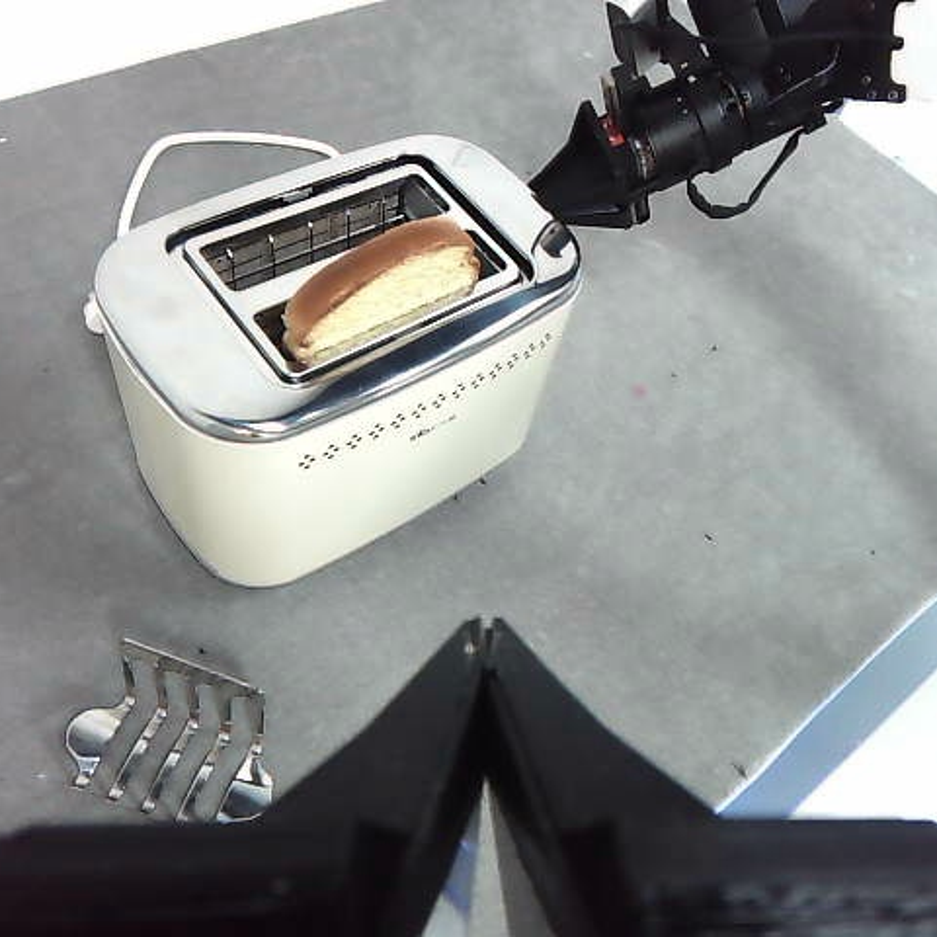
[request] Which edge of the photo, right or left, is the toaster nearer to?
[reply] left
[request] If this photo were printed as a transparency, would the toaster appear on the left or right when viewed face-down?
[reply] right
